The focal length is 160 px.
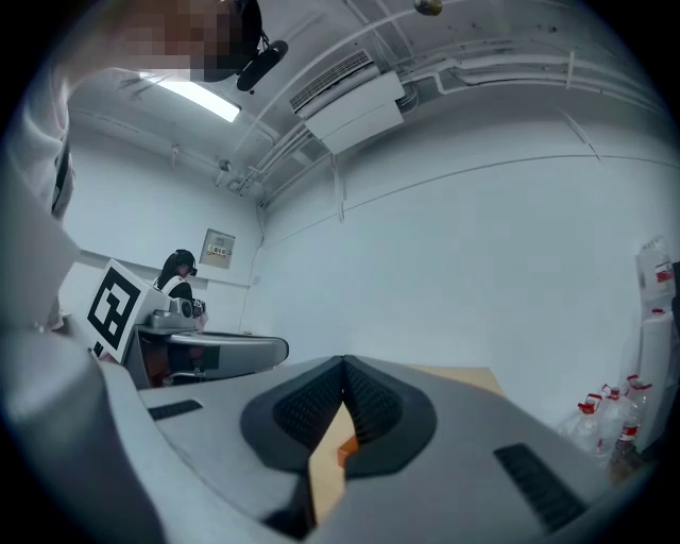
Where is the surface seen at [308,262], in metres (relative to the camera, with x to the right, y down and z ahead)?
(-0.374, -0.116, 1.755)

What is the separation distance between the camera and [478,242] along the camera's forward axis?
2.770 ft

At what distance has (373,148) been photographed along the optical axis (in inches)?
61.27

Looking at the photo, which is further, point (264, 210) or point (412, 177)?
point (264, 210)

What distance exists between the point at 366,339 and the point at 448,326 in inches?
23.67

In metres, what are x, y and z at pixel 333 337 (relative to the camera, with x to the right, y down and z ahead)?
(-0.083, 0.567, 1.366)

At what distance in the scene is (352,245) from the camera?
144.7 centimetres

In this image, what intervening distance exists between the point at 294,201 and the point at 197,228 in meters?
1.495

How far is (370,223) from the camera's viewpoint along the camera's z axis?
54.22 inches

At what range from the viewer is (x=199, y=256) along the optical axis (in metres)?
1.816

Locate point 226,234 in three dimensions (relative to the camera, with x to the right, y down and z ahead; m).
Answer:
(-1.795, -0.609, 2.149)

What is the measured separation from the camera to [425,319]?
3.168ft

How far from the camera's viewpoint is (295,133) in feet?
4.948

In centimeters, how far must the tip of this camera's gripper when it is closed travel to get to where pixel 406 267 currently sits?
112.0

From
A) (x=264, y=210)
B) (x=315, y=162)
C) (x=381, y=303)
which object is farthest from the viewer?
(x=264, y=210)

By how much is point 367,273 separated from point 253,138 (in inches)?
89.30

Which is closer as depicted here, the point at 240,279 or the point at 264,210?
the point at 240,279

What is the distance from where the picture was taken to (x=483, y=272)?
80.0 cm

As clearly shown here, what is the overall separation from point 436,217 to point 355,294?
0.871 m

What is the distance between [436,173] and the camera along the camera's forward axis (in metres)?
1.084

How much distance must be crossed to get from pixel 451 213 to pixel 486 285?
1.803ft

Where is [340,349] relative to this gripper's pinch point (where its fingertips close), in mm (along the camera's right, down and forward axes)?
(-9, 591, 1188)

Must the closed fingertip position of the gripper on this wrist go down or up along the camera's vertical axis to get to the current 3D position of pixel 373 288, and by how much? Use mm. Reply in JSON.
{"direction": "down", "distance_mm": 65}

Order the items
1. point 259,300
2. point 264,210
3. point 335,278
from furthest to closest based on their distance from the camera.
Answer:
point 264,210 > point 259,300 > point 335,278

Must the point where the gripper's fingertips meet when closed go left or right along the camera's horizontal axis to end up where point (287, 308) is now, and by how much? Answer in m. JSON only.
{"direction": "left", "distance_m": 0.641}

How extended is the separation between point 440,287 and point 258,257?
256.6 cm

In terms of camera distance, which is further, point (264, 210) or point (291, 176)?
point (264, 210)
